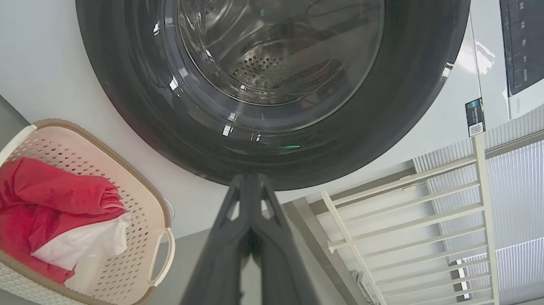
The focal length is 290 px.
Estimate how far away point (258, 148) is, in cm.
45.6
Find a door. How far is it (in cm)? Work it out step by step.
Pixel: (119, 48)
Edges: (90, 60), (455, 60)
Span in the image = 455 - 90 = 365 px
Physical span ≈ 47.1 cm
Distance from the camera = focal length × physical span / span in the image = 290 × 47.1 / 365 = 37.4 cm
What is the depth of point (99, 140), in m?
0.467
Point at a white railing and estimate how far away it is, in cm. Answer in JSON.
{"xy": [413, 219], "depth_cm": 137.1}
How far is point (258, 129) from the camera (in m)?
0.460
